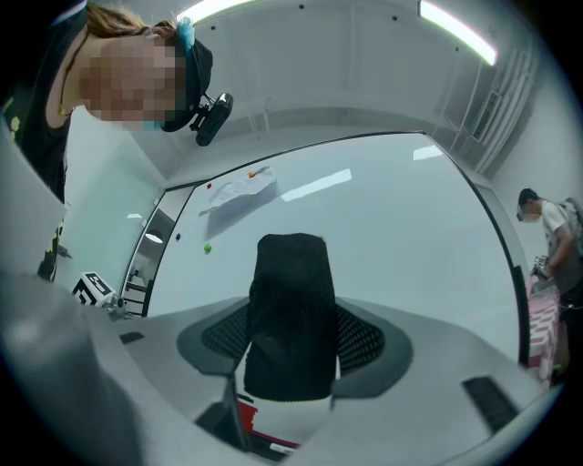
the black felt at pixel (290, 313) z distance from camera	9 centimeters
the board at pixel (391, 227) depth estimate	26 centimeters
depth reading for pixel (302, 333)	8 centimeters
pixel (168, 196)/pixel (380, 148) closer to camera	Pixel (380, 148)
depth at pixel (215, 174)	140 centimeters
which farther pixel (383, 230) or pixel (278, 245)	Pixel (383, 230)
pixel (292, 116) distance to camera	154 centimeters
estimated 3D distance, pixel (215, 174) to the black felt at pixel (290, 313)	173 centimeters
